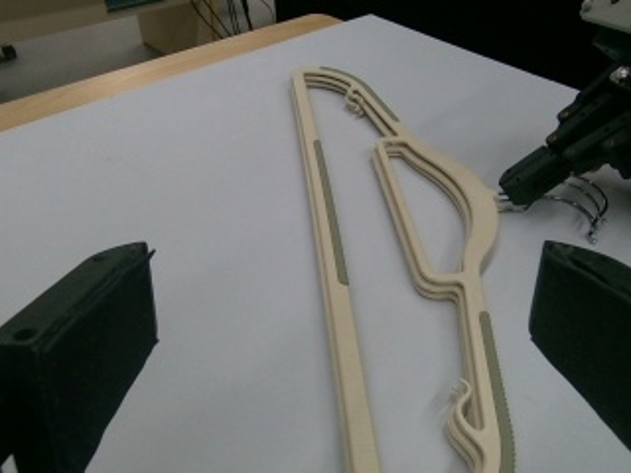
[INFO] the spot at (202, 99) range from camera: 41.5 cm
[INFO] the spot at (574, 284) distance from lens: 8.4 cm
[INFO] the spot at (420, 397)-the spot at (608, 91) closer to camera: The spot at (420, 397)
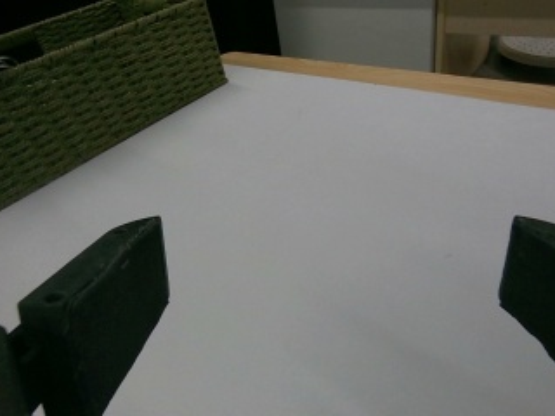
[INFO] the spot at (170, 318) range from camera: 25.5 cm
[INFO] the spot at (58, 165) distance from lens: 43.5 cm
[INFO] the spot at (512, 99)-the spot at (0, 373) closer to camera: The spot at (0, 373)
